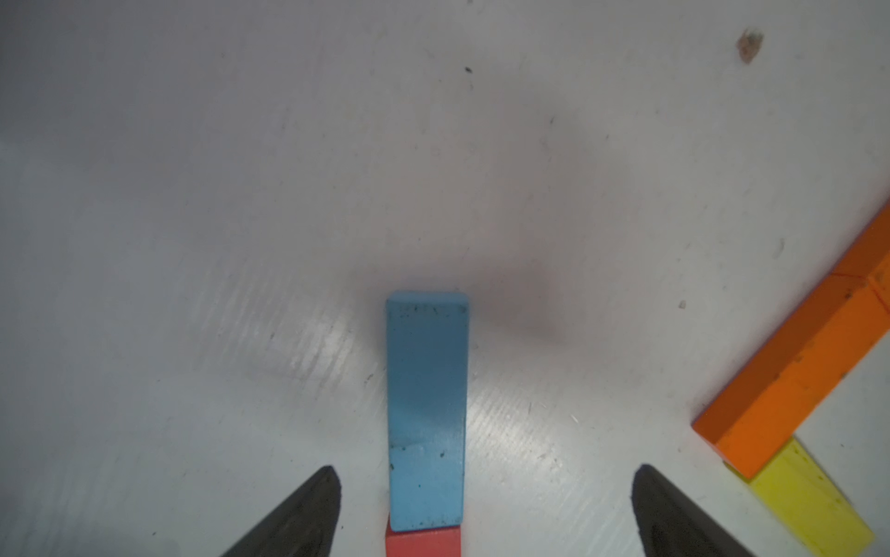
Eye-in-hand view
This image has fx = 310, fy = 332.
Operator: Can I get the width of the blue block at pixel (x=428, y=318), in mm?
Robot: 29 mm
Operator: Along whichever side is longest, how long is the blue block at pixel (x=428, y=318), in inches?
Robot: 3.6 in
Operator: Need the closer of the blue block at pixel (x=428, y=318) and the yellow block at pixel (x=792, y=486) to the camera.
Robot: the blue block
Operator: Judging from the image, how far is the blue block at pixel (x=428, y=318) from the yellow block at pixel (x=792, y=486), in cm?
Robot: 19.3 cm
